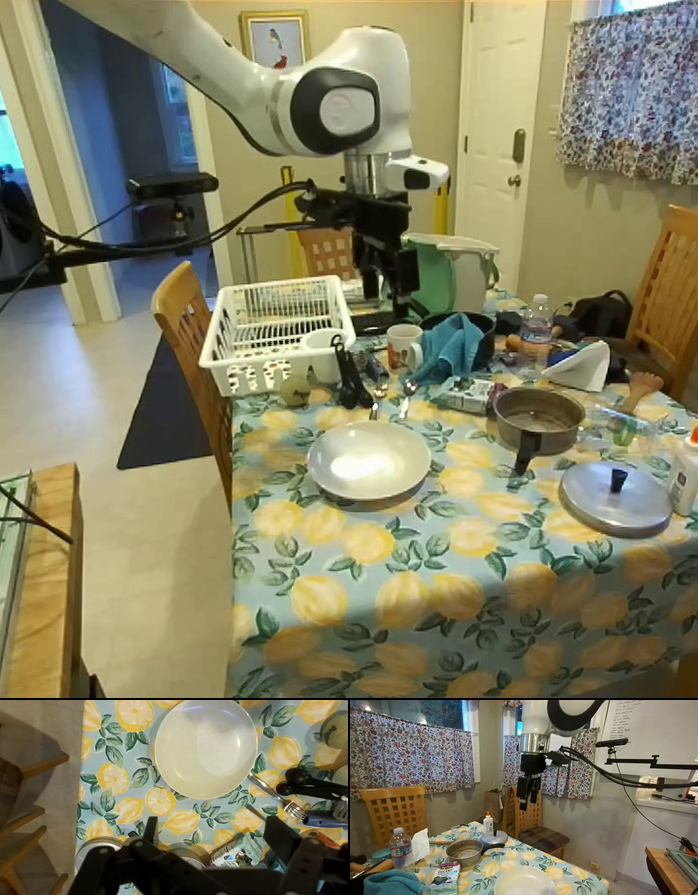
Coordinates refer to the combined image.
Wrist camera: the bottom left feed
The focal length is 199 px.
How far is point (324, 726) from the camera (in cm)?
41.4
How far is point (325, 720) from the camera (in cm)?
42.7
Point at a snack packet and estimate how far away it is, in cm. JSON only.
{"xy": [239, 853], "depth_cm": 50.8}
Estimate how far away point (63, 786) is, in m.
1.27
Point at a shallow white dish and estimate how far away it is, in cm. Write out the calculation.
Position in the image: (205, 751)
Edge pixels: (155, 749), (257, 749)
Size in the image = 257 - 155 = 102 px
Actual size: about 21.7 cm
Depth = focal length * actual size / size in the image = 199 * 21.7 / 102 = 42.3 cm
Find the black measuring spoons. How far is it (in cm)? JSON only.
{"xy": [312, 784], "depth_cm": 42.5}
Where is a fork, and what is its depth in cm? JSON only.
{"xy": [271, 792], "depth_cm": 47.7}
